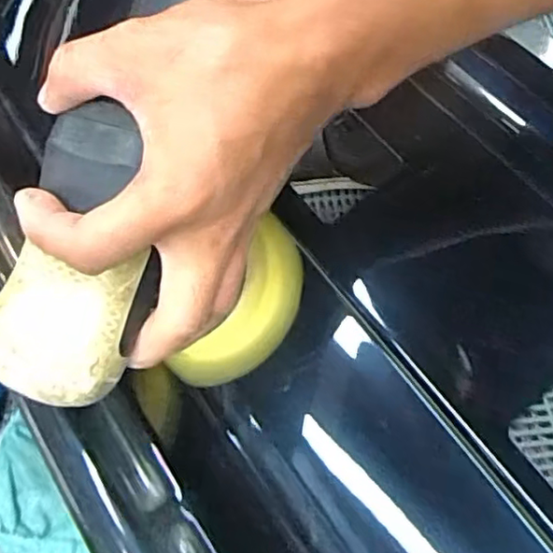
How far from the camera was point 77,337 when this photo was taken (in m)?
0.25

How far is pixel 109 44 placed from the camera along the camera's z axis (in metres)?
0.22

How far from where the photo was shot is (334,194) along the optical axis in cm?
34.7

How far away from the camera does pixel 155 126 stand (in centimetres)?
21.8

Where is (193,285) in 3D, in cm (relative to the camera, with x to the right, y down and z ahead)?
(-3.2, 0.1, 24.8)

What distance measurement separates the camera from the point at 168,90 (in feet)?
0.71

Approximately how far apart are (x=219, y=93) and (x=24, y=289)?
115mm

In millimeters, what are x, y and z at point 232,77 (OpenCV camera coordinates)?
(-16, -72, 213)

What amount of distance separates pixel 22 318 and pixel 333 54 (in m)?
0.16

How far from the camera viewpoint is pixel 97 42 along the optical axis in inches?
8.82

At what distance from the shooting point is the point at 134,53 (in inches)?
8.62

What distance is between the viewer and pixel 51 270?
25.3 centimetres

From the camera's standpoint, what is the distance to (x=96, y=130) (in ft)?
0.81

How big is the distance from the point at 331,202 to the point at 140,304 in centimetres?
13.6

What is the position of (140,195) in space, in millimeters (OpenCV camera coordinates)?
(-47, -30, 217)
